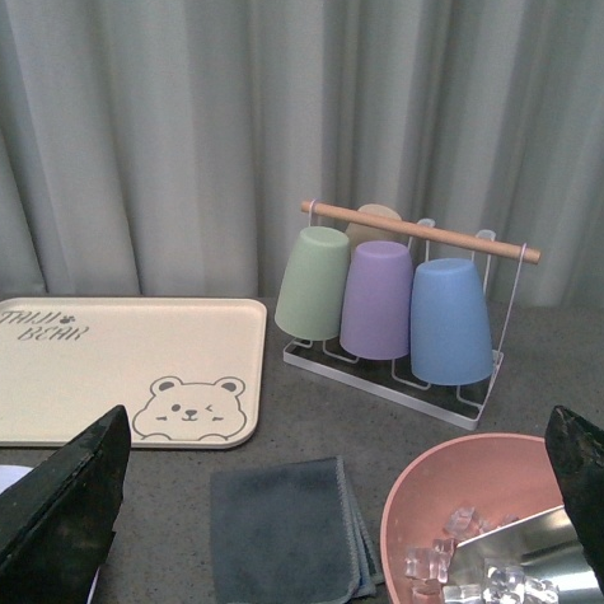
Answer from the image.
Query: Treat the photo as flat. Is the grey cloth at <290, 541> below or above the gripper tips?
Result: below
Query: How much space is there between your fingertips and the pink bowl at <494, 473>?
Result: around 13.1 in
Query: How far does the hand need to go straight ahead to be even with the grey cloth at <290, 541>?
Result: around 6.9 in
